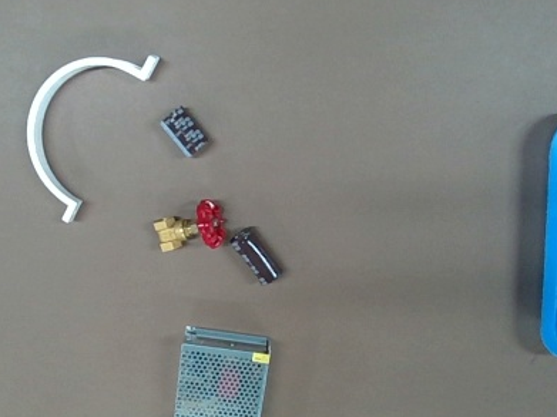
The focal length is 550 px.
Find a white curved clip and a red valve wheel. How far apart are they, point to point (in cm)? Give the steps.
White curved clip: pixel (94, 61), depth ≈ 56.2 cm
Red valve wheel: pixel (211, 221), depth ≈ 57.3 cm
Difference in the image plane ≈ 20.1 cm
Depth difference = 57.3 - 56.2 = 1.1 cm
Straight-line distance = √(difference in the image plane² + depth difference²) = √(20.1² + 1.1²) = 20.1 cm
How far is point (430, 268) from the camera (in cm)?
61.3
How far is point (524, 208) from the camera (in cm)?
59.0
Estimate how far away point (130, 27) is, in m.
0.572
